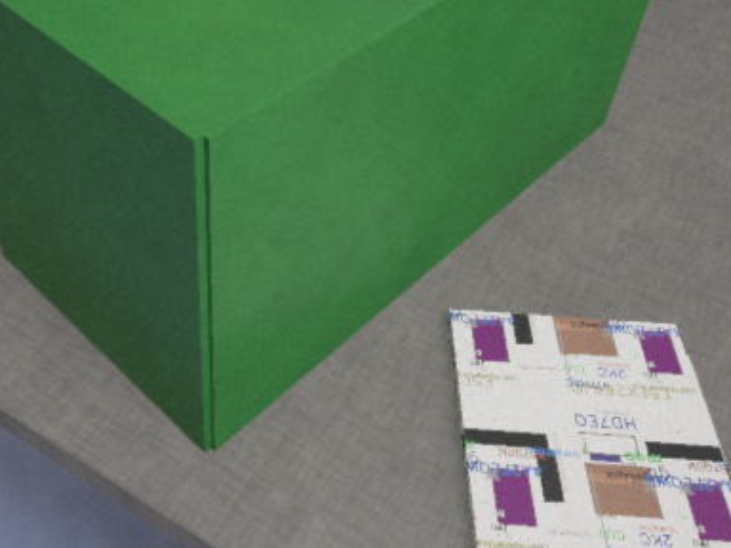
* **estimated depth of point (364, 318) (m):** 0.66
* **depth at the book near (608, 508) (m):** 0.58
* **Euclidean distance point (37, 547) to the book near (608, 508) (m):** 1.09
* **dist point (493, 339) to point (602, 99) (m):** 0.28
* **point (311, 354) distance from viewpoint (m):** 0.62
